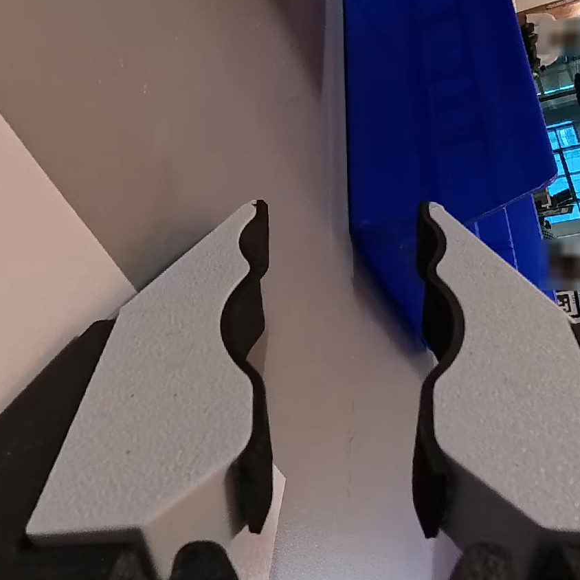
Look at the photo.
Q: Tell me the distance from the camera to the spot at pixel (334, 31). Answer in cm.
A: 32.9
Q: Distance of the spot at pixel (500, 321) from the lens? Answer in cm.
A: 9.0
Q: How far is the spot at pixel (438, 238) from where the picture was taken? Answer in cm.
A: 11.4
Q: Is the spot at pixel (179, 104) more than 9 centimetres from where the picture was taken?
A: Yes.
